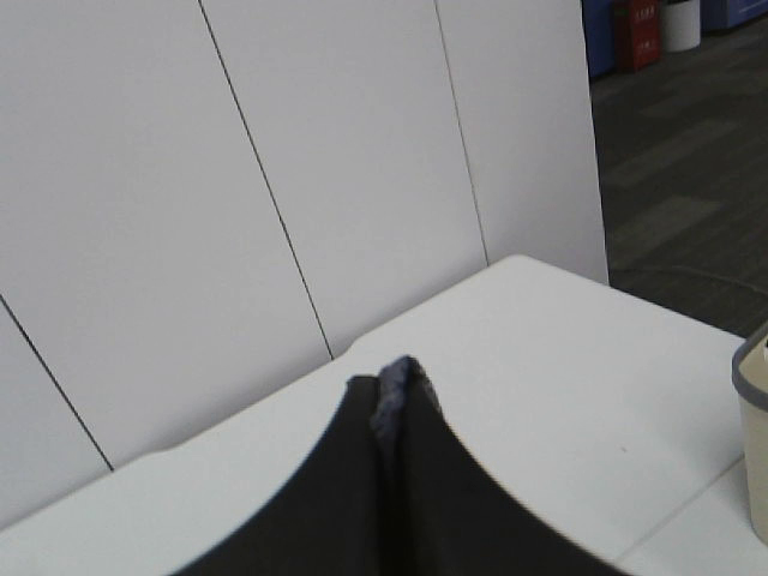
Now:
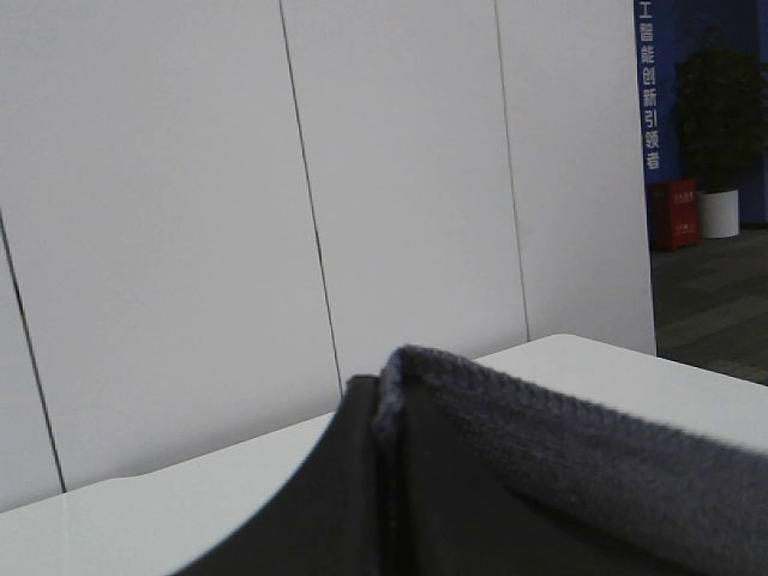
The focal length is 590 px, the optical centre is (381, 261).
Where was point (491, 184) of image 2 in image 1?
[442, 129]
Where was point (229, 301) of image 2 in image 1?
[216, 292]
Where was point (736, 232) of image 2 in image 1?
[697, 42]
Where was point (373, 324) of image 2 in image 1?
[347, 281]
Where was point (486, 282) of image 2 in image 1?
[445, 221]
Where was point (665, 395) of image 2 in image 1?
[599, 332]
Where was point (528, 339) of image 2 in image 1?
[487, 262]
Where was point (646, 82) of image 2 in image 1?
out of view
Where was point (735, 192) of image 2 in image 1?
[697, 0]
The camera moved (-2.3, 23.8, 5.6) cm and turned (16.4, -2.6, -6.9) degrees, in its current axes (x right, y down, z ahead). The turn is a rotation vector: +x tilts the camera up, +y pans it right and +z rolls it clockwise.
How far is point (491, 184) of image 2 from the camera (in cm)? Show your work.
Same point in image 1: (442, 129)
Lens distortion: small
Without the rotation = (442, 129) rotated by (-16.4, 2.6, 6.9) degrees = (473, 309)
Shift in y = 309 - 184 = 125 px
Pixels from centre = 309 - 261 = 48 px
Depth = (focal length * move down - pixels from centre * move ahead) / shift = (590 * 23.8 - 48 * 5.6) / 125 = (14042 - 268.8) / 125 = 13773.2 / 125 = 110.2 cm
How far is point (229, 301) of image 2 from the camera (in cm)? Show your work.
Same point in image 1: (216, 292)
Lens distortion: small
Without the rotation = (216, 292) rotated by (-16.4, 2.6, 6.9) degrees = (224, 447)
Shift in y = 447 - 301 = 146 px
Pixels from centre = 447 - 261 = 186 px
Depth = (focal length * move down - pixels from centre * move ahead) / shift = (590 * 23.8 - 186 * 5.6) / 146 = (14042 - 1041.6) / 146 = 13000.4 / 146 = 89.0 cm
